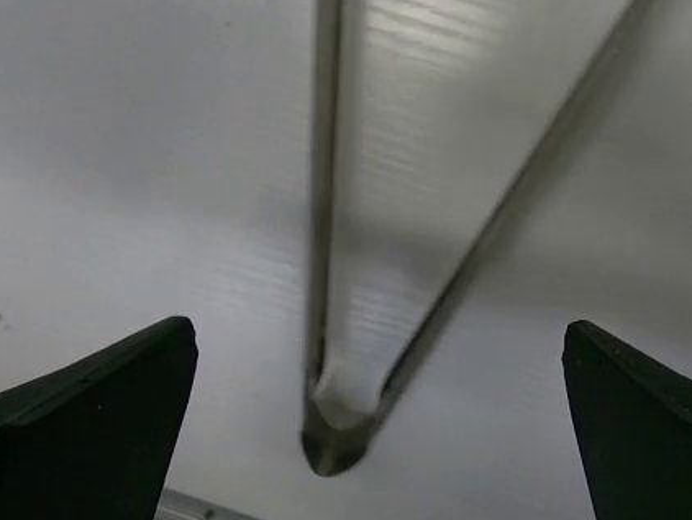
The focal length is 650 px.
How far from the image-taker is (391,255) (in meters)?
0.19

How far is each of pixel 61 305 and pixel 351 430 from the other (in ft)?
0.34

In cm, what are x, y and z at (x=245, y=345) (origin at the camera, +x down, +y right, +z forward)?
(2.7, -3.2, 20.9)

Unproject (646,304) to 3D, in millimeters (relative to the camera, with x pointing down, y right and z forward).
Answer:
(13, 85, 176)

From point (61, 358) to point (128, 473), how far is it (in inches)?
4.77

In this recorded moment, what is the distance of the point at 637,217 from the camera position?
17.0 centimetres

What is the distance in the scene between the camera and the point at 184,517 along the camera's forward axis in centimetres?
23.9

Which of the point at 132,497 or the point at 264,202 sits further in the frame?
the point at 264,202

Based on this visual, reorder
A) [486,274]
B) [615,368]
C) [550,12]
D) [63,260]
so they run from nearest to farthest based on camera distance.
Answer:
[615,368] → [550,12] → [486,274] → [63,260]

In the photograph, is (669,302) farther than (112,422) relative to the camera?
Yes

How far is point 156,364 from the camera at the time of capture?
133 mm

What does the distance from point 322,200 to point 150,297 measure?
0.07 m

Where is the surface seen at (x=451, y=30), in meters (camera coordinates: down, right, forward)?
(-0.061, 0.028, 0.168)

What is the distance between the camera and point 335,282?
19.5cm

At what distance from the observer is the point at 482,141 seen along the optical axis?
17.4cm

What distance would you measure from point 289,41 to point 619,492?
5.43 inches

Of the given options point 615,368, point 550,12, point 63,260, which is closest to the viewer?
point 615,368

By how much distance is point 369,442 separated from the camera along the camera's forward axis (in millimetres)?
209

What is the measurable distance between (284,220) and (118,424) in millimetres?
90

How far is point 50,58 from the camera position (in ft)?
0.64

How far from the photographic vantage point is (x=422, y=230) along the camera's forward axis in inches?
7.28

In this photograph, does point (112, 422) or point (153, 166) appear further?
point (153, 166)

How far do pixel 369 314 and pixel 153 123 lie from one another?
0.09 meters
